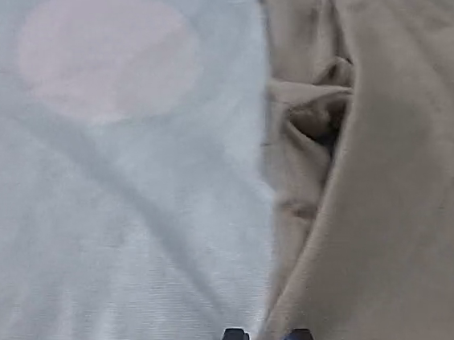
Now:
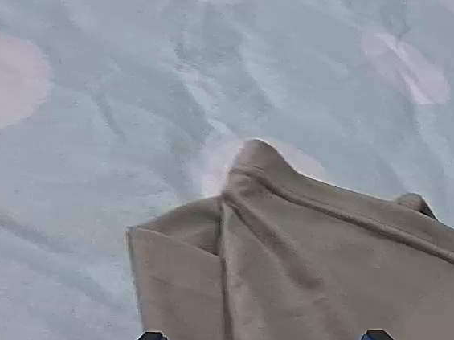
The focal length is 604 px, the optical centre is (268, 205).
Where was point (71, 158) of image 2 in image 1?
out of view
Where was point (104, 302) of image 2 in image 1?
out of view
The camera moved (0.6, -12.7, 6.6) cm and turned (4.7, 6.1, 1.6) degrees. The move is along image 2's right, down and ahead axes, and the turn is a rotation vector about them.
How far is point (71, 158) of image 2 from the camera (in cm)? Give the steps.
Match in image 1: out of view, so can't triangulate
Estimated depth ≈ 24.3 cm
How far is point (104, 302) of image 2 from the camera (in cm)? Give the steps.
Match in image 1: out of view, so can't triangulate
Estimated depth ≈ 20.9 cm
